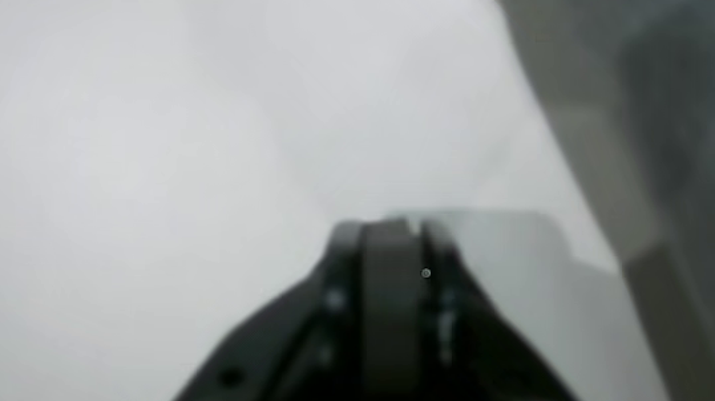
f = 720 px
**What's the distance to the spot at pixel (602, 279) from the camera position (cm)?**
Estimated at 12.1 cm.

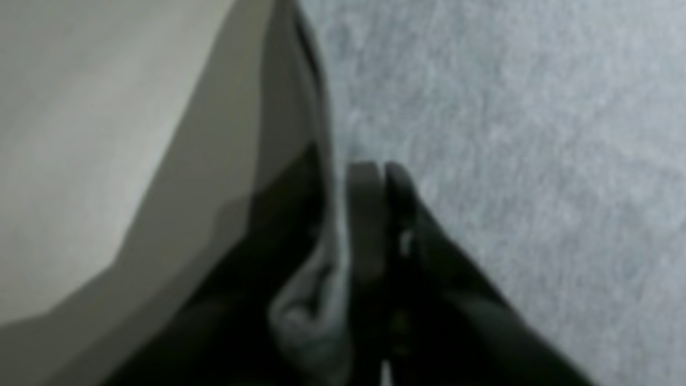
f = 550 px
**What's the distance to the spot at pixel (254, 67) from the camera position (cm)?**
Estimated at 11.4 cm.

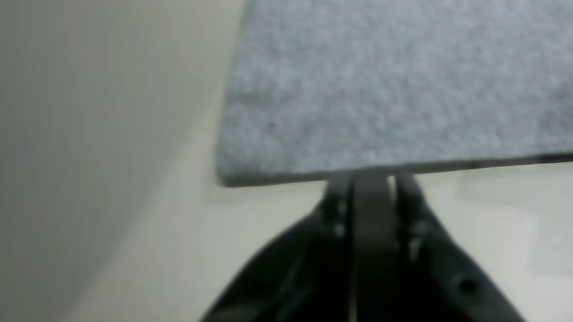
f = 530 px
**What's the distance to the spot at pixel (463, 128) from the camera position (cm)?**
Estimated at 23.0 cm.

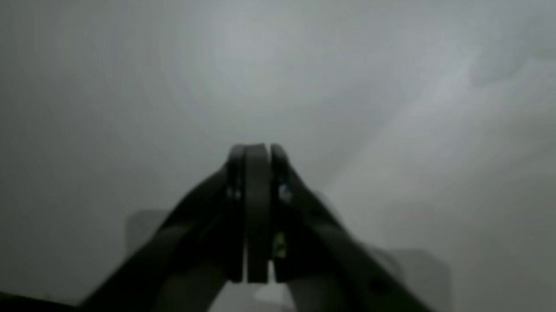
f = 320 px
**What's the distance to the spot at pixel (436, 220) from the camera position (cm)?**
Estimated at 18.2 cm.

